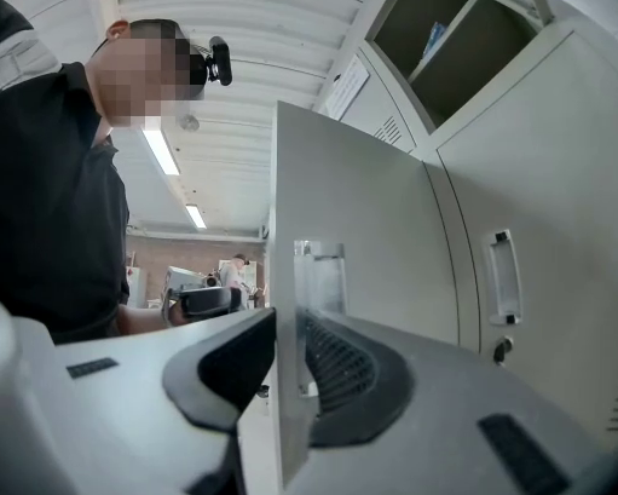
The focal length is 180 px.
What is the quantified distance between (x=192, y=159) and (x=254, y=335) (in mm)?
2829

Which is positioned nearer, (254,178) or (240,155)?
(240,155)

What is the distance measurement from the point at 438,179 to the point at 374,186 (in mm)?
168

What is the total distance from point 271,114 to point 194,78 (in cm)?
177.4

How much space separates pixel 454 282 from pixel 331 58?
1.807 m

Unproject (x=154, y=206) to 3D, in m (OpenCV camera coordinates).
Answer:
(-3.314, -0.803, 3.098)

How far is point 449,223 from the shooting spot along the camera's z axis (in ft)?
0.749

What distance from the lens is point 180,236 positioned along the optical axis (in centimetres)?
406.0

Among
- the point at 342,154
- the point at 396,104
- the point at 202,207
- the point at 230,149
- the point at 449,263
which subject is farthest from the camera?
the point at 202,207

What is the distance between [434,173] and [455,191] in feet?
0.154

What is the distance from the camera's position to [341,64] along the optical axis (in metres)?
1.008

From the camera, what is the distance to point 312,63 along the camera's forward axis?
1094 millimetres

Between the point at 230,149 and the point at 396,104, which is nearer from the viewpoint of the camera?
the point at 396,104

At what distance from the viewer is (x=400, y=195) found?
175 mm

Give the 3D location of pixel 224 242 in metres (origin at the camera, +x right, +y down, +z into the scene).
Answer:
(-2.287, -0.098, 4.663)

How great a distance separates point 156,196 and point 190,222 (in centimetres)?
129.4

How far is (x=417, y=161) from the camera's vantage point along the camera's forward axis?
9.17 inches

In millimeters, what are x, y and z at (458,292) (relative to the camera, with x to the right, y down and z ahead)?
(203, 65, 213)

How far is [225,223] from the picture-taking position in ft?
14.806

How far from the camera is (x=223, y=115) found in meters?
1.507

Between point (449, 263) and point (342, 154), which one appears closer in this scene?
point (342, 154)

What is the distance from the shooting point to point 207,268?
441.3 cm

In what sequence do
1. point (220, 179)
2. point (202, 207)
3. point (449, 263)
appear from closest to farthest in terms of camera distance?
point (449, 263)
point (220, 179)
point (202, 207)
